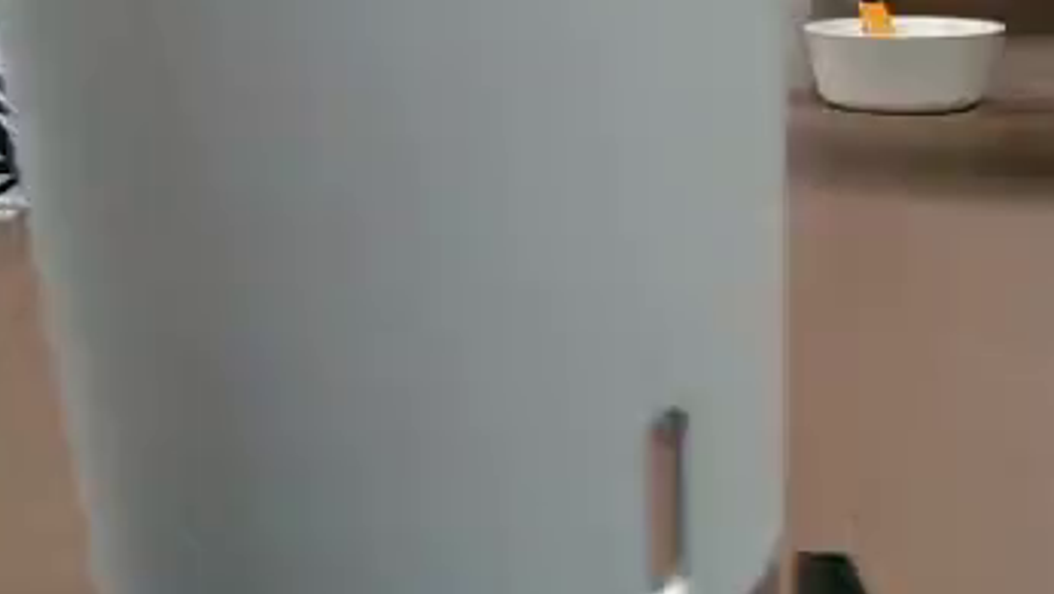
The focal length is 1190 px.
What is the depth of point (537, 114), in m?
0.083
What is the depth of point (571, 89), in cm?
8.3
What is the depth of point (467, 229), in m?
0.084
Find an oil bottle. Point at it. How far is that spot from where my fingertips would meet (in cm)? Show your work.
Where the fingertips would meet: at (509, 586), depth ≈ 15.6 cm
Oil bottle: at (351, 65), depth ≈ 7.6 cm
Forward = object depth − fingertip depth = 7.6 − 15.6 = -8.0 cm
Right of the fingertips ≈ -0.6 cm
Down from the fingertips ≈ -5.9 cm
Total distance = √(forward² + right² + down²) = √((-8.0)² + (-0.6)² + (-5.9)²) = 10.0 cm
